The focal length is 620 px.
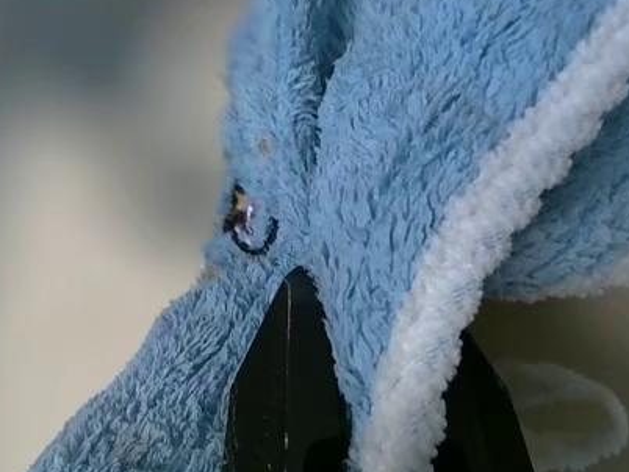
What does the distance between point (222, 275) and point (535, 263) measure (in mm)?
58

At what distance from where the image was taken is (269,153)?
0.388 ft

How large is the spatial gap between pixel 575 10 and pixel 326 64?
0.045 meters

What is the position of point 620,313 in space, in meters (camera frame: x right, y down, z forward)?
(0.076, 0.019, 0.154)

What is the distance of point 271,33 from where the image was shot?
12.2 centimetres

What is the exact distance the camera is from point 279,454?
80 mm

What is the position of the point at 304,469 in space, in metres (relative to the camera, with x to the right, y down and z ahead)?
(-0.001, 0.030, 0.078)

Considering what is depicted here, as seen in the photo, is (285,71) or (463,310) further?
(285,71)

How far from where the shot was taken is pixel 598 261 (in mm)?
109

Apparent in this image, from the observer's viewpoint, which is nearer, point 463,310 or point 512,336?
point 463,310

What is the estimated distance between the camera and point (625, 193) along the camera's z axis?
0.110m

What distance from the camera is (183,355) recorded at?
0.111 metres

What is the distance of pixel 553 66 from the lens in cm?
9.7

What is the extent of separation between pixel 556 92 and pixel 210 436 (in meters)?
0.079

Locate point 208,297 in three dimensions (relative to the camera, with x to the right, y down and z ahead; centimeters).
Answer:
(-2.0, 1.2, 11.8)

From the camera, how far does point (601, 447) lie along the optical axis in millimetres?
137

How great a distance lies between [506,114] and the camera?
3.75 inches

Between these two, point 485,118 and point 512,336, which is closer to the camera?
point 485,118

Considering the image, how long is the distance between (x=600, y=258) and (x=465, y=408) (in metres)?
0.042
